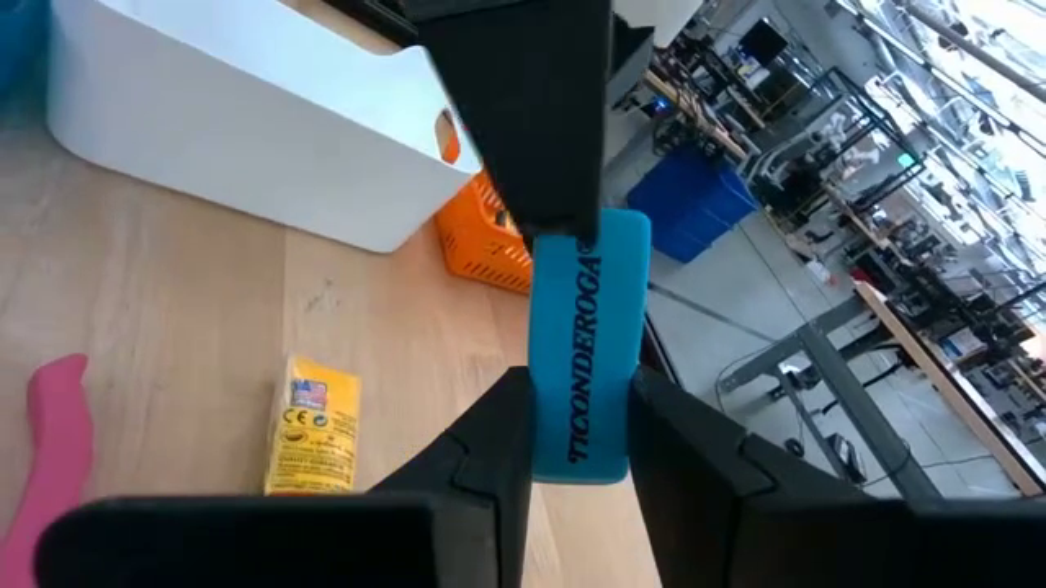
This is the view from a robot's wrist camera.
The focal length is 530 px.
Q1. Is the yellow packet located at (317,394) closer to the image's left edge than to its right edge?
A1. Yes.

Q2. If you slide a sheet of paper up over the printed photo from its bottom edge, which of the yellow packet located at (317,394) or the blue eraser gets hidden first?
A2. The yellow packet.

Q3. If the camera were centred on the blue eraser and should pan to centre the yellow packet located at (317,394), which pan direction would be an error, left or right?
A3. Right.

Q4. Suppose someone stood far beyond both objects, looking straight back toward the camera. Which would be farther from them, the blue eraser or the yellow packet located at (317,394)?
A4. The blue eraser.

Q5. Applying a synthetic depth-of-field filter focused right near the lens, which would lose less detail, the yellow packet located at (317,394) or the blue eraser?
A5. The blue eraser.

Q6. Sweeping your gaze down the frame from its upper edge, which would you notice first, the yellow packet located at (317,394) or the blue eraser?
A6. The blue eraser.

